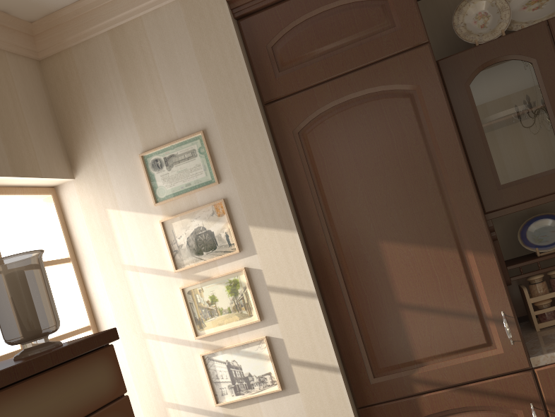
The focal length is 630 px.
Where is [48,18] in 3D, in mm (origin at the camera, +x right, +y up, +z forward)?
(-848, 705, 2393)

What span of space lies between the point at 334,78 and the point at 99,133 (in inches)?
35.7

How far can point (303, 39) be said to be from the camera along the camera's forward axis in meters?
2.18

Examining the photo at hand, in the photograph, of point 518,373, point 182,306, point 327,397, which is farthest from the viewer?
point 182,306

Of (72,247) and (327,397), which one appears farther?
(72,247)

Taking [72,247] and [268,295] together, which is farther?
[72,247]

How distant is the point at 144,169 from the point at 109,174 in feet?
0.50

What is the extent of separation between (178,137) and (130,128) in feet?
0.65

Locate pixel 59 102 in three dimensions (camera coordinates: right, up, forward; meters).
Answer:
(-0.83, 0.40, 2.44)

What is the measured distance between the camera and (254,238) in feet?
7.27

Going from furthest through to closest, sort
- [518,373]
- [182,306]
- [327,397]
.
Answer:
[182,306], [327,397], [518,373]

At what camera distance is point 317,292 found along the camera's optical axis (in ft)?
7.10

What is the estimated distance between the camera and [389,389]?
83.3 inches

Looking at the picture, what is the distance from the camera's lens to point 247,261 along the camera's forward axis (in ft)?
7.30

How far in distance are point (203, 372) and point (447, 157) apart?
1.15 m

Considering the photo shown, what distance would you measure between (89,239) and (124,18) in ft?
2.72

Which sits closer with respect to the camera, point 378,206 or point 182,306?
point 378,206

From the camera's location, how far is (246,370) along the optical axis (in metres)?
2.23

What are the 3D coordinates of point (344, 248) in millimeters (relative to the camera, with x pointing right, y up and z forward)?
(234, -138, 2157)

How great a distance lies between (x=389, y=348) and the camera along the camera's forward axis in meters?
2.12

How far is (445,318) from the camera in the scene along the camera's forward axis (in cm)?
206

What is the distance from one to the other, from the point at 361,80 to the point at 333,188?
1.23 feet

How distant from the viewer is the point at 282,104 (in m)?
2.21
